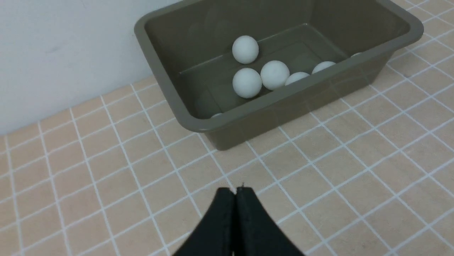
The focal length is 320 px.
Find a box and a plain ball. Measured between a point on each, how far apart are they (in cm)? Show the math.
Box: at (308, 32), depth ≈ 52.8 cm
Plain ball: at (245, 48), depth ≈ 46.8 cm
Gap across the image ≈ 11.4 cm
Depth gap = 52.8 − 46.8 = 6.0 cm
Total distance = √(gap across the image² + depth gap²) = √(11.4² + 6.0²) = 12.9 cm
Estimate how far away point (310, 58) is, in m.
0.49
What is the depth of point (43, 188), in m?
0.40
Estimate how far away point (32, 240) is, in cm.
35.9
